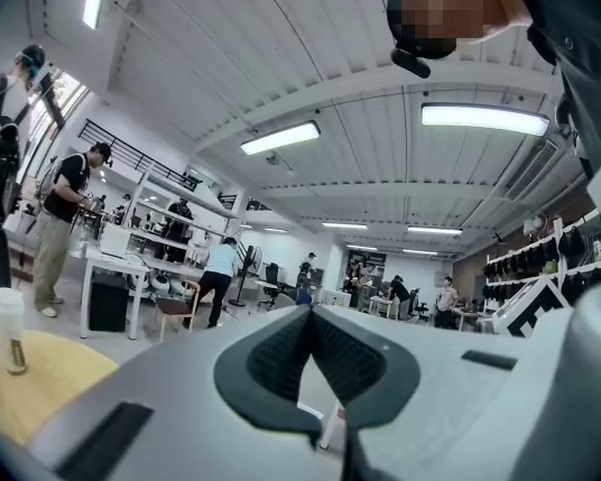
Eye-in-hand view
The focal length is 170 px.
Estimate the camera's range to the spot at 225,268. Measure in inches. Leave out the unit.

85.7

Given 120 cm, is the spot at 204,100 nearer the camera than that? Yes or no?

No.

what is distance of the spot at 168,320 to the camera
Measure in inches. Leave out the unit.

74.8

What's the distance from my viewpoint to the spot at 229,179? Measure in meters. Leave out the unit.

3.507

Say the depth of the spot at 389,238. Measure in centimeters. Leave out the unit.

461.6

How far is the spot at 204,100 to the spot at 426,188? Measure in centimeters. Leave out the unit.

363.4

